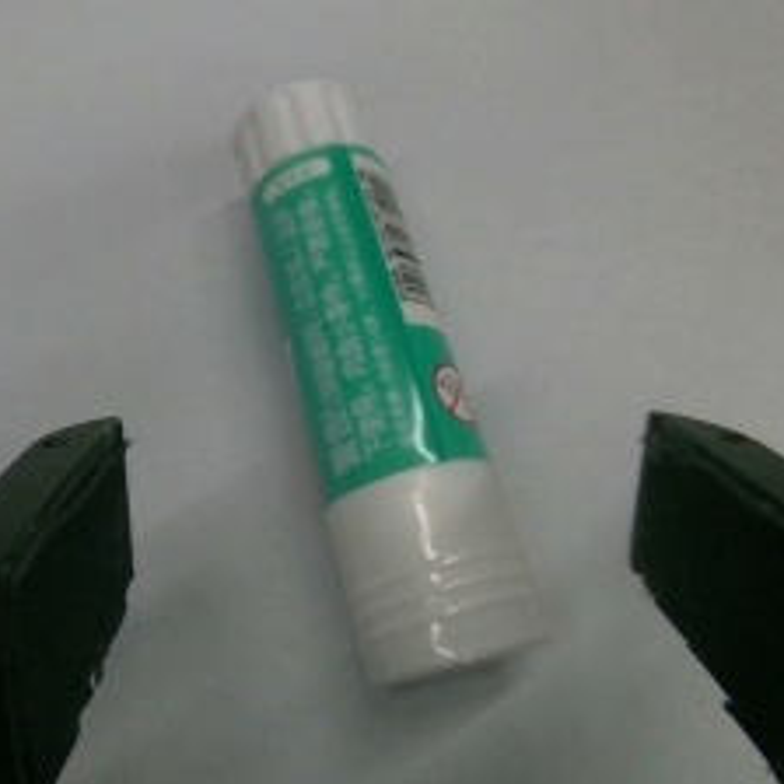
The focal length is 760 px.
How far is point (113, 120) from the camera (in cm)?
15.6
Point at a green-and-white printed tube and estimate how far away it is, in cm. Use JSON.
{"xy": [442, 593], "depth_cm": 9.7}
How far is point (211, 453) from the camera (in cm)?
12.9
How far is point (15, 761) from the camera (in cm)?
6.7
